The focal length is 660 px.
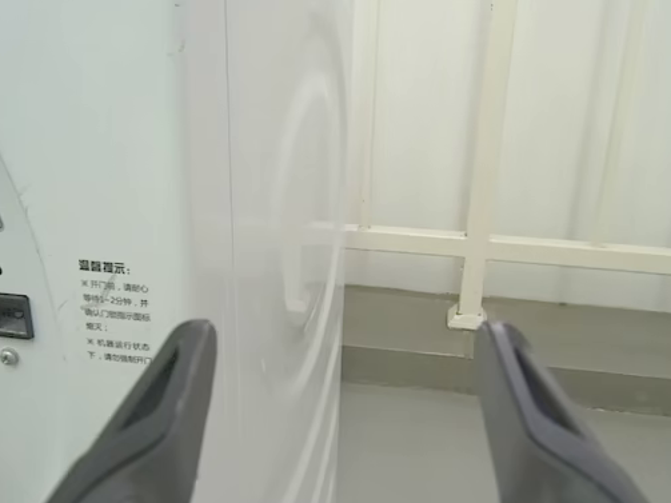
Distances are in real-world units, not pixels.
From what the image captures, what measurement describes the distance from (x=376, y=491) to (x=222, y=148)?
683mm

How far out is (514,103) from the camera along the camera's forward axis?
106.4cm

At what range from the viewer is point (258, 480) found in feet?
1.257

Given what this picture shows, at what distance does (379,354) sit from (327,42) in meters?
0.707

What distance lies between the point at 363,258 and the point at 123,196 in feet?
3.207

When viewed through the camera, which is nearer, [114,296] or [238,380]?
[114,296]

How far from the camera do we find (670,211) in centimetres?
109.3

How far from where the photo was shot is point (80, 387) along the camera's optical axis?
277 millimetres

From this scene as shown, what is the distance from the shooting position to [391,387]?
1.050 metres

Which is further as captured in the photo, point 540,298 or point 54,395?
point 540,298

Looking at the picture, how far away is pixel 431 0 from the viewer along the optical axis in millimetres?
1004

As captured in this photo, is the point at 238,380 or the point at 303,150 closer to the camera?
the point at 238,380

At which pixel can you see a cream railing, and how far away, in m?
(670, 262), 1.065 m

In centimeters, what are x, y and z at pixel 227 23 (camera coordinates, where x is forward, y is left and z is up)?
(25.9, 4.4, 9.2)

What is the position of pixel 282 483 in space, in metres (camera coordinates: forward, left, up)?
(0.445, 0.037, -0.157)

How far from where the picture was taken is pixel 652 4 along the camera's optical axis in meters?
0.984

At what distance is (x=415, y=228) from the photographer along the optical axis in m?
1.143

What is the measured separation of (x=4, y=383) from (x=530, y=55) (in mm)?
942
